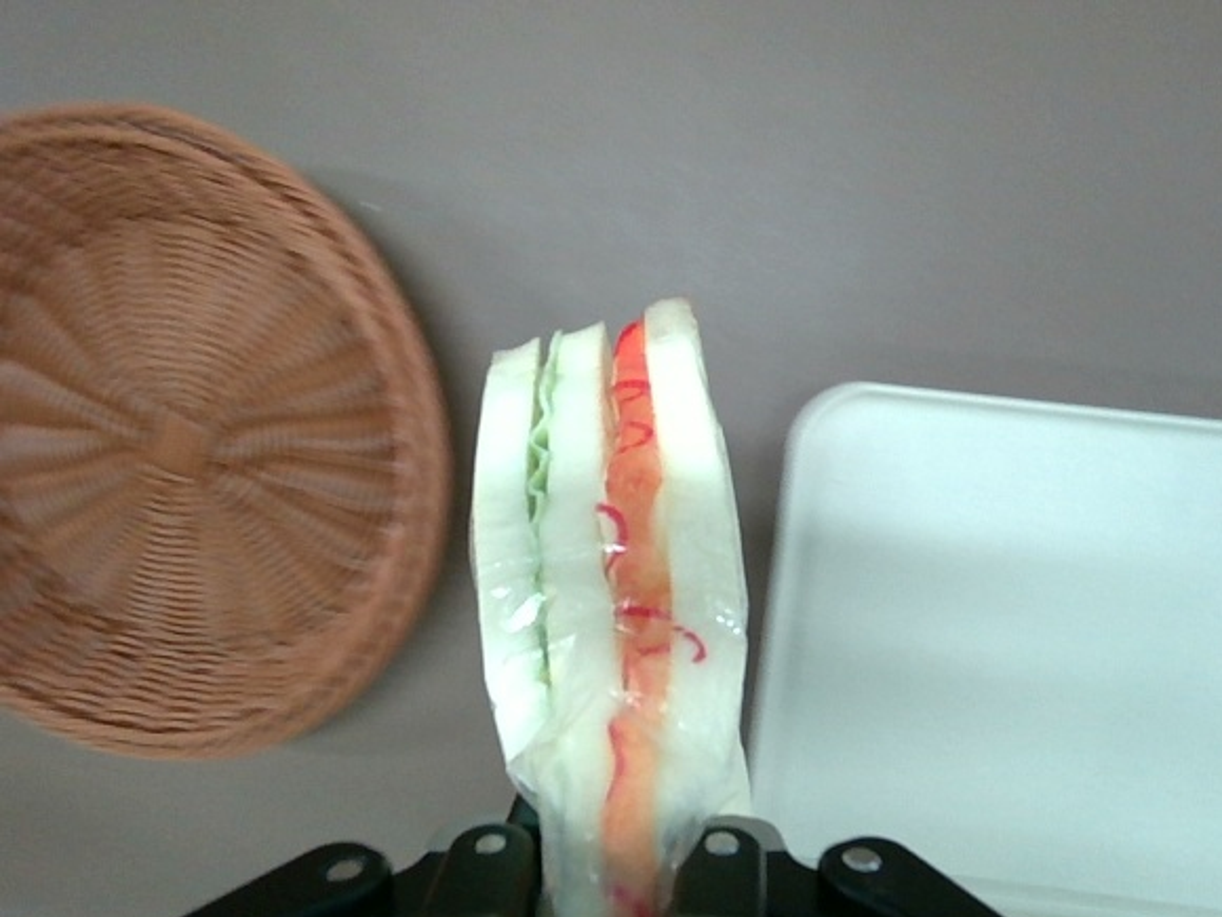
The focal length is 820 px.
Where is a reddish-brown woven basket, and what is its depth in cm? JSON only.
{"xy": [226, 441], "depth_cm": 39.9}
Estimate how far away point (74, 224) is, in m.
0.383
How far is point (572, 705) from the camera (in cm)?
13.4
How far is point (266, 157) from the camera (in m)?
0.334
